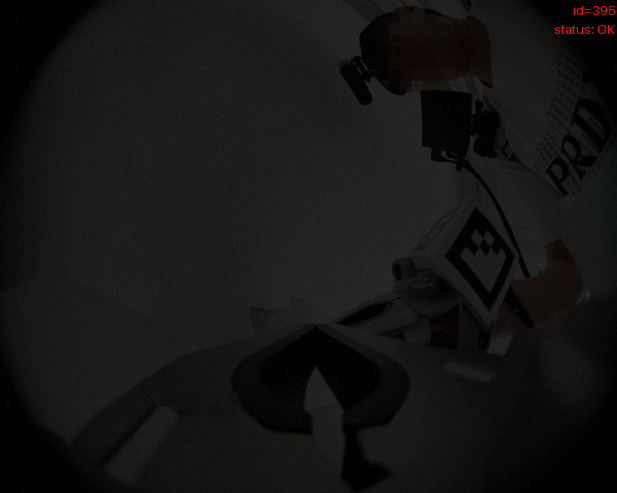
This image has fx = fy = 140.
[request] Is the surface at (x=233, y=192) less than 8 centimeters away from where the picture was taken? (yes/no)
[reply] No
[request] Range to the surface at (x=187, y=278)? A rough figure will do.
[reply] 17 centimeters
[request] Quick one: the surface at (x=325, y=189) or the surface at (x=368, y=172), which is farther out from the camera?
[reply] The surface at (x=368, y=172)
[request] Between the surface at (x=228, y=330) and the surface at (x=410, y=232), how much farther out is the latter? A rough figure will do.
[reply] 26 centimeters
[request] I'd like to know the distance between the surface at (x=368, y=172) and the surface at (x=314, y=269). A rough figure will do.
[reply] 27 centimeters
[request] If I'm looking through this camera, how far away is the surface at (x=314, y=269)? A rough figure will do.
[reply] 27 centimeters
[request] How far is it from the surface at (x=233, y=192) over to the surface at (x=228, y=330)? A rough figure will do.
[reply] 22 centimeters
